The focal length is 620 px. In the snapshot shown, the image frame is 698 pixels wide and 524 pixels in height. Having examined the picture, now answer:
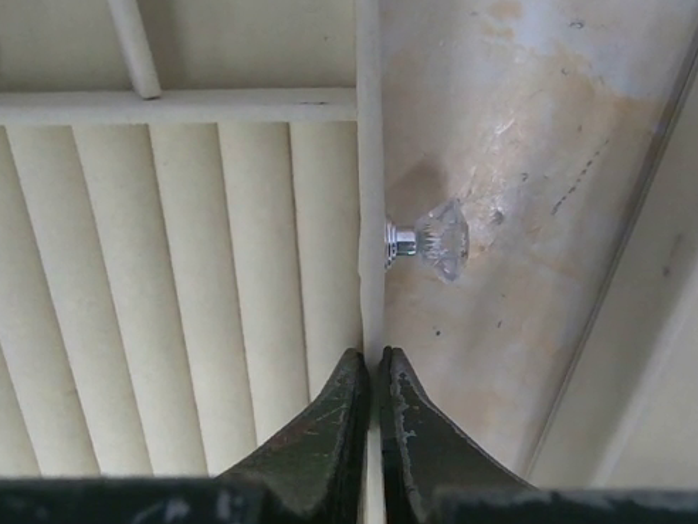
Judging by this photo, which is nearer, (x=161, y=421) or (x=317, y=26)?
(x=317, y=26)

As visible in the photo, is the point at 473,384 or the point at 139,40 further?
the point at 473,384

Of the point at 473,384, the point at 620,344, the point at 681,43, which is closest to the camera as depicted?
the point at 681,43

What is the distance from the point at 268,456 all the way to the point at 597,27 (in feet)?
0.366

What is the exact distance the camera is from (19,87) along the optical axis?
0.142m

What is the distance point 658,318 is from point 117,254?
0.131 m

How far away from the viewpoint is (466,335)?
16.5 centimetres

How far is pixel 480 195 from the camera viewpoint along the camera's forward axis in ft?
0.486

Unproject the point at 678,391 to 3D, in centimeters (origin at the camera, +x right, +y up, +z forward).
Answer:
(9.5, -3.7, 16.9)

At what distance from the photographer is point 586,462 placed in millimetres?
165

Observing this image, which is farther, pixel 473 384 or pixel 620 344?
pixel 473 384

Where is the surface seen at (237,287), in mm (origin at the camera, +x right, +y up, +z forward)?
(-28, -7, 158)

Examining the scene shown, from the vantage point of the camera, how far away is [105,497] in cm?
3.3

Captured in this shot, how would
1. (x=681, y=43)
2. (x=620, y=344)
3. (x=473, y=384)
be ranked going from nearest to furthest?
1. (x=681, y=43)
2. (x=620, y=344)
3. (x=473, y=384)

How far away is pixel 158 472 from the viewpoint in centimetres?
18.4

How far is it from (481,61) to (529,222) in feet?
0.134

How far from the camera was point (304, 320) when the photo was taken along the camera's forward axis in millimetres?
161

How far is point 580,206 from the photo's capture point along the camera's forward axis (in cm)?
14.8

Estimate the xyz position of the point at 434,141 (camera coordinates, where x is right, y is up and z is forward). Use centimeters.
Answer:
(2.0, 2.8, 14.3)

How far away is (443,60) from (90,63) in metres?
0.077

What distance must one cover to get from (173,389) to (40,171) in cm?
6.6

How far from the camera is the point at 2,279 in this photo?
16.0 cm

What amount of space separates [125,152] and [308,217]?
0.044 m
